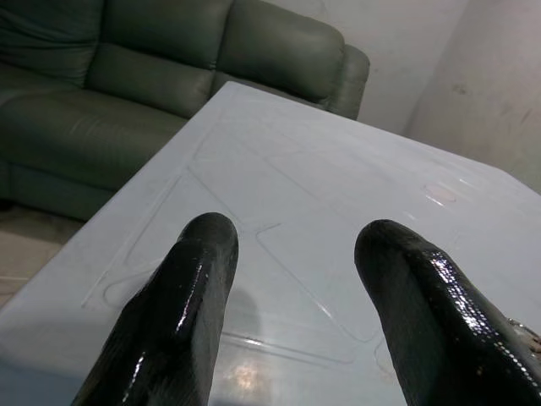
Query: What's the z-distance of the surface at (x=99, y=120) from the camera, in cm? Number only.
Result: 97.4
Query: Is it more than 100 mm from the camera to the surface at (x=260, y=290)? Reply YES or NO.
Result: YES
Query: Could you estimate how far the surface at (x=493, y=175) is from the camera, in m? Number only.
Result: 0.786
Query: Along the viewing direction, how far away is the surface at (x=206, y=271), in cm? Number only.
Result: 6.9
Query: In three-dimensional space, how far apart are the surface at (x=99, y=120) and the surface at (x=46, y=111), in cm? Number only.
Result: 13.3
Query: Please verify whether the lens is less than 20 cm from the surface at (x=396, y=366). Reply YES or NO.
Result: YES
